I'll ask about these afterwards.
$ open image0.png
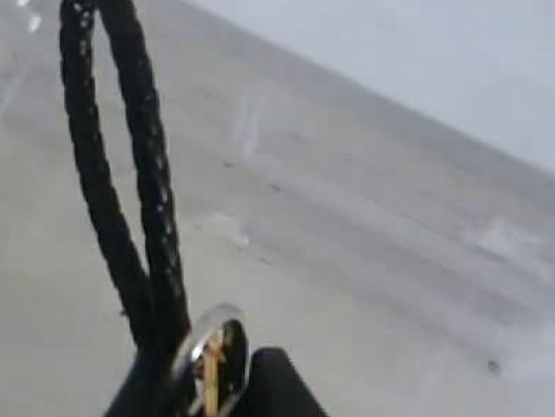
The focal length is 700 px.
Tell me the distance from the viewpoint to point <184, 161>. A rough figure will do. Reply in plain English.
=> Looks like 40 centimetres.
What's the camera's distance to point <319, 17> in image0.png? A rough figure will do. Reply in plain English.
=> 16 centimetres or so.
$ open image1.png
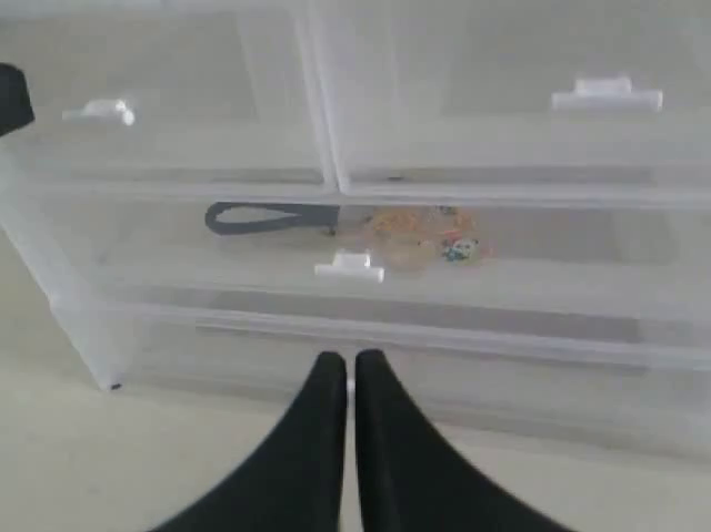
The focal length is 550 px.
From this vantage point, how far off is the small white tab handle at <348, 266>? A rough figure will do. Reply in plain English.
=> Roughly 25 centimetres from the viewpoint.
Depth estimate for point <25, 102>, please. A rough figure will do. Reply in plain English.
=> 21 centimetres or so.
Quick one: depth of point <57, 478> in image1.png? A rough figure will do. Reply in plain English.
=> The camera is 29 centimetres from point <57, 478> in image1.png.
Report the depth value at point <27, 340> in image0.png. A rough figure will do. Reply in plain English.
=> Approximately 37 centimetres.
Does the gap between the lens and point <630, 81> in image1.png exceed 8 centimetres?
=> yep
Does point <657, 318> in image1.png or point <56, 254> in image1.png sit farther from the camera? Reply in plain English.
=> point <56, 254> in image1.png
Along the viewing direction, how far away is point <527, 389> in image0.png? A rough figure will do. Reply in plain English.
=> Roughly 39 centimetres from the viewpoint.
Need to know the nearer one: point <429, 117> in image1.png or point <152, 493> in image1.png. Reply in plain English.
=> Point <429, 117> in image1.png is in front.
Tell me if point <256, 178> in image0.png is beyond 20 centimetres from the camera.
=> yep
